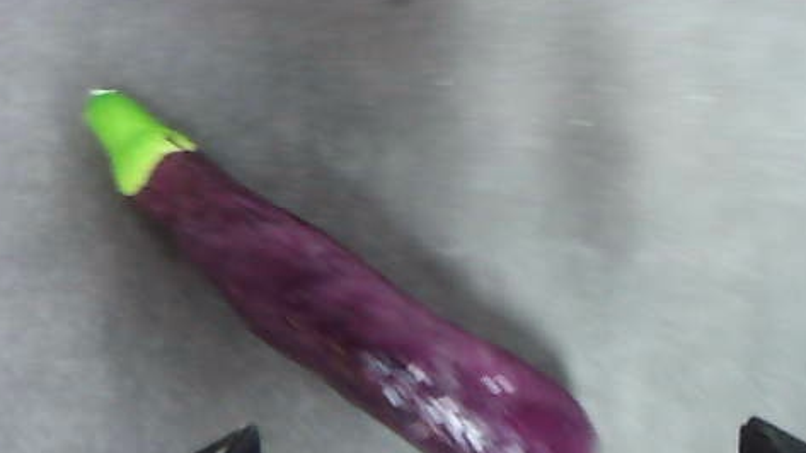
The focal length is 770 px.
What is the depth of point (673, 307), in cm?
27.4
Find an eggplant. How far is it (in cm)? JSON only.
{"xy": [356, 326], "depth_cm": 20.6}
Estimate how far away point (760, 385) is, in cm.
28.0
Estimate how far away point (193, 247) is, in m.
0.208
